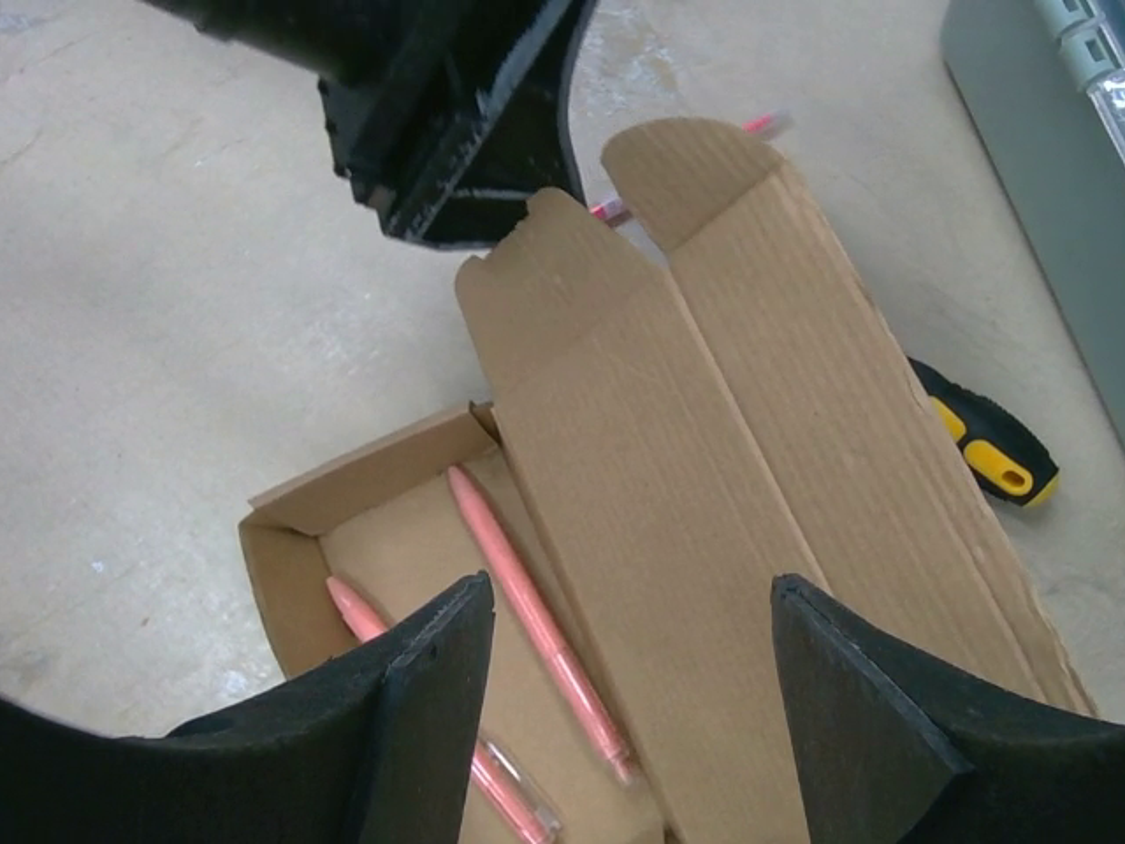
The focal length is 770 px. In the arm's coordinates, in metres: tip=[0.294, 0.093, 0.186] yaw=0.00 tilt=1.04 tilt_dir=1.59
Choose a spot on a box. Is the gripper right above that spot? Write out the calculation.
Box: pixel (725, 456)
Where the gripper would land: (646, 585)
Offset right in the picture ≈ 0.024 m
Offset up in the picture ≈ 0.036 m
Picture right, in the arm's axes = (cos(yaw), sin(yaw)) = (cos(0.00), sin(0.00)) = (1.000, 0.000)
Picture up, in the arm's axes = (-sin(yaw), cos(yaw)) = (0.000, 1.000)
Move = offset right * picture right + offset up * picture up = 0.024 * (1.000, 0.000) + 0.036 * (0.000, 1.000) = (0.024, 0.036) m
Goal = tip + move = (0.294, 0.093) + (0.024, 0.036) = (0.318, 0.129) m
Distance to move = sqrt(0.024^2 + 0.036^2) = 0.043 m
Lined up (within 0.02 m)? 0.043 >= 0.02, so no
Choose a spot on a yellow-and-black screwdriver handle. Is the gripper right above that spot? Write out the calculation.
Yellow-and-black screwdriver handle: pixel (1009, 461)
Where the gripper would land: (646, 585)
Offset right in the picture ≈ 0.142 m
Offset up in the picture ≈ 0.048 m
Picture right, in the arm's axes = (cos(yaw), sin(yaw)) = (cos(0.00), sin(0.00)) = (1.000, 0.000)
Picture up, in the arm's axes = (-sin(yaw), cos(yaw)) = (0.000, 1.000)
Move = offset right * picture right + offset up * picture up = 0.142 * (1.000, 0.000) + 0.048 * (0.000, 1.000) = (0.142, 0.048) m
Goal = tip + move = (0.294, 0.093) + (0.142, 0.048) = (0.436, 0.141) m
Distance to move = sqrt(0.142^2 + 0.048^2) = 0.150 m
Lined up (within 0.02 m)? 0.150 >= 0.02, so no
